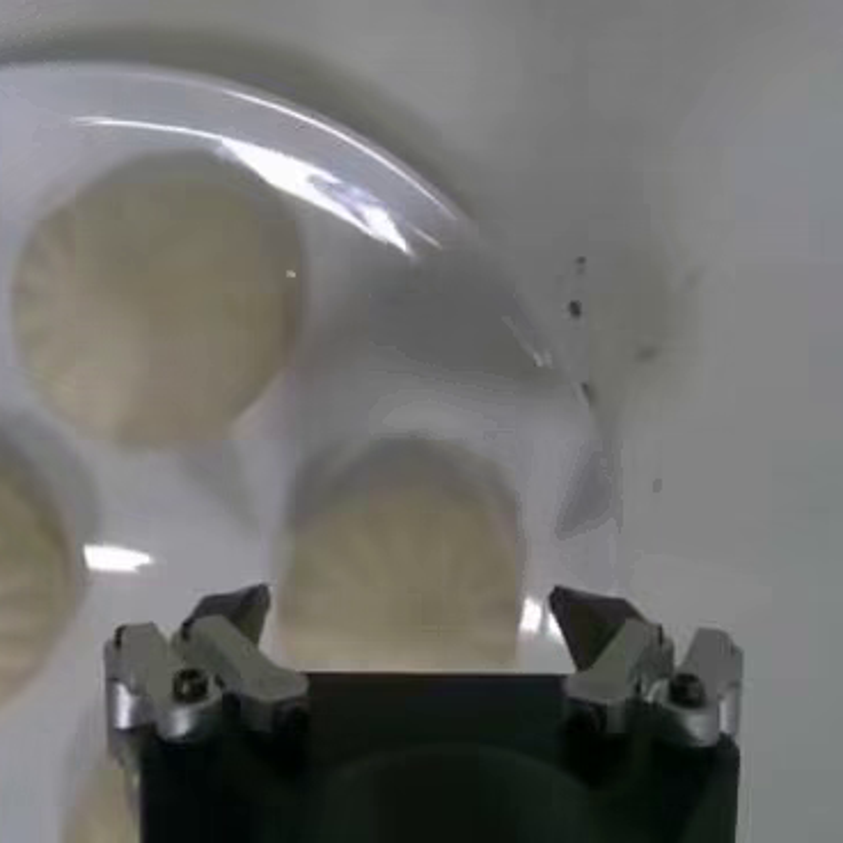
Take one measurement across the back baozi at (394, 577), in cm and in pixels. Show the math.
Real size ~ 8.3 cm
Edge pixels: (282, 577), (521, 577)
Size in the image = 521 - 282 = 239 px
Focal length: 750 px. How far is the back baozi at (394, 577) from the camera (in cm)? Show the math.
Depth = focal length * real size / size in the image = 750 * 8.3 / 239 = 26.0 cm
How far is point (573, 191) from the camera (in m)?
0.263
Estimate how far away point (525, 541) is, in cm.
26.2
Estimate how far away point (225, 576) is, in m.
0.247
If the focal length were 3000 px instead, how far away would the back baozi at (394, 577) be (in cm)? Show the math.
Depth = focal length * real size / size in the image = 3000 * 8.3 / 239 = 104.2 cm
